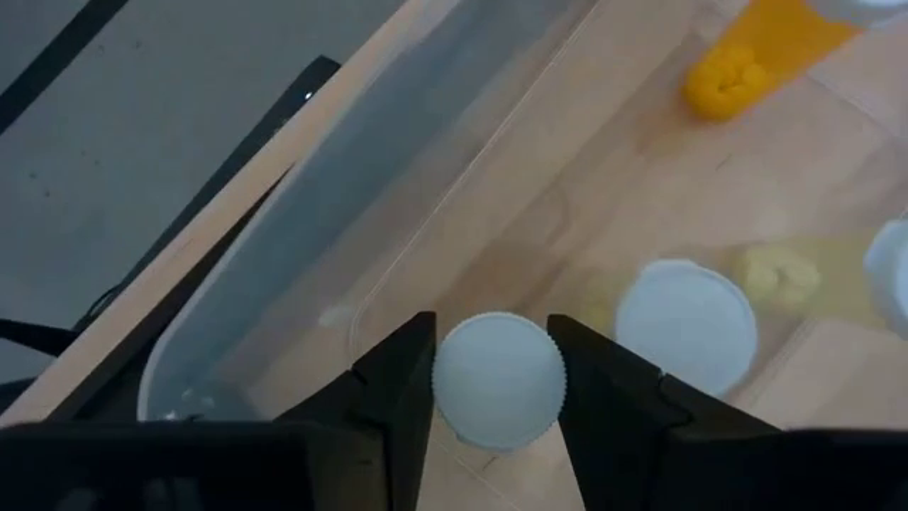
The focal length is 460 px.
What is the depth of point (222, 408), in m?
0.149
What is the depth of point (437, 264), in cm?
14.8
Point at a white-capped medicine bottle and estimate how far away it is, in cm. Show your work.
Pixel: (497, 382)
Endpoints: (499, 312), (499, 452)
Apparent size = 452 - 312 = 140 px
Real size ≈ 2.6 cm
Distance from the camera = focal length · real size / apparent size = 460 · 2.6 / 140 = 8.5 cm
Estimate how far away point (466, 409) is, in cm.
8.8
